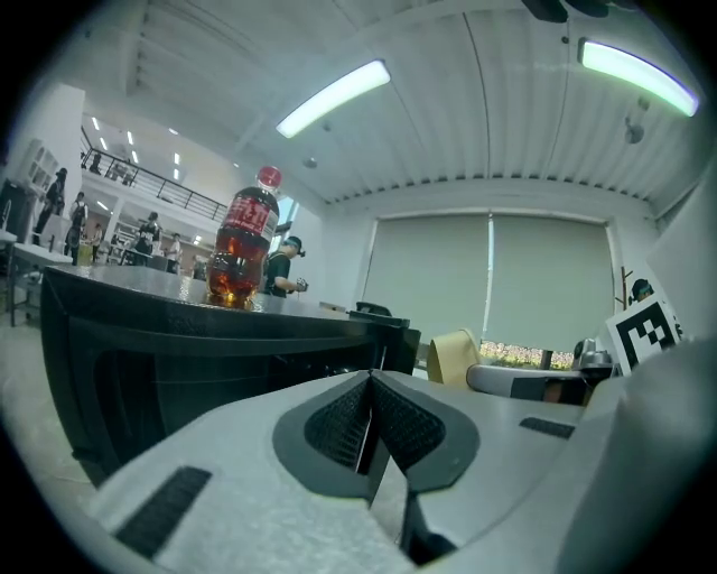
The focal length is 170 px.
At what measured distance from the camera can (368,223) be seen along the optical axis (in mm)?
2639

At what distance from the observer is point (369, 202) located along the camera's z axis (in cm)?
264.5

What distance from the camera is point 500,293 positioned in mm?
1661

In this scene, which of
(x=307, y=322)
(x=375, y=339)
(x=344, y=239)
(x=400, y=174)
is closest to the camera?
(x=307, y=322)

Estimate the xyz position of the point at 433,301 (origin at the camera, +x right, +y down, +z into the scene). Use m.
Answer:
(0.906, 0.200, 2.067)

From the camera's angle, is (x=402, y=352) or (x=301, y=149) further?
(x=301, y=149)

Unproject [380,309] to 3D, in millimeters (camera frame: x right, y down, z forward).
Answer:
(124, 168, 1141)

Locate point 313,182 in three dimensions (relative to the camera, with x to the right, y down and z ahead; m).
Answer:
(-0.839, -1.771, 2.577)

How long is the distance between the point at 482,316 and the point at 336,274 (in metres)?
2.166

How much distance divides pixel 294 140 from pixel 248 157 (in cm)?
74.9

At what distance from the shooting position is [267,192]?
161mm

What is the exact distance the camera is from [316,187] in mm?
2735

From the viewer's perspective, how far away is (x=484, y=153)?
1.351 m

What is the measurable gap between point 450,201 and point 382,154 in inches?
42.79

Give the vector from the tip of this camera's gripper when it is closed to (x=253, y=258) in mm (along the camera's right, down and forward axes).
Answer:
(-118, -81, 44)

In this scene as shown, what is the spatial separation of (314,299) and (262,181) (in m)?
2.856

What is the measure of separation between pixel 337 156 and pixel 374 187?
79.9 cm

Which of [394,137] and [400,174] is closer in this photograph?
[394,137]

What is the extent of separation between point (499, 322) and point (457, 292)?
24.09 inches

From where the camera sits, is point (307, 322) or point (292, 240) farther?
point (292, 240)

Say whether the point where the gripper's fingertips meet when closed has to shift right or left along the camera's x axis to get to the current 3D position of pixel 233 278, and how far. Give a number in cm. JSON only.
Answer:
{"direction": "left", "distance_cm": 13.0}

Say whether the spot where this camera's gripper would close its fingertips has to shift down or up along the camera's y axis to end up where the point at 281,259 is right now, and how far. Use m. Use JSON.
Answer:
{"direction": "up", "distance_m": 0.315}

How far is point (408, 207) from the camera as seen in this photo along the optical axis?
92.01 inches

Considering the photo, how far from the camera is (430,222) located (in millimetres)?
2272

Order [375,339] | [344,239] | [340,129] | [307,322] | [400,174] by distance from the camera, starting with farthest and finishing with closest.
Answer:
1. [344,239]
2. [400,174]
3. [340,129]
4. [375,339]
5. [307,322]

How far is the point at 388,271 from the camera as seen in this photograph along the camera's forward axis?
2.470 metres

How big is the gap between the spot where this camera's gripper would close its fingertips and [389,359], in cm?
19.3
